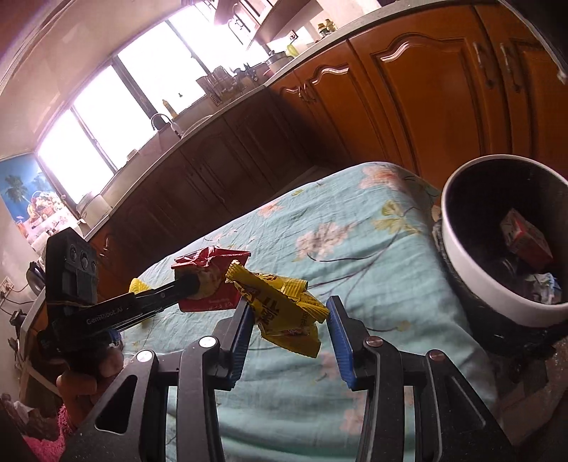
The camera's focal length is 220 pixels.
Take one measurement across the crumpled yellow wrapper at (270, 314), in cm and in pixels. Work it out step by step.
Physical size ≈ 3.8 cm
Opposite edges: (264, 339), (282, 276)
Size in pixels = √((282 − 264)² + (339 − 276)²) = 66 px
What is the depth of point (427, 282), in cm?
15.2
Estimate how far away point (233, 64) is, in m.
1.29
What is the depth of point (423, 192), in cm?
35.3
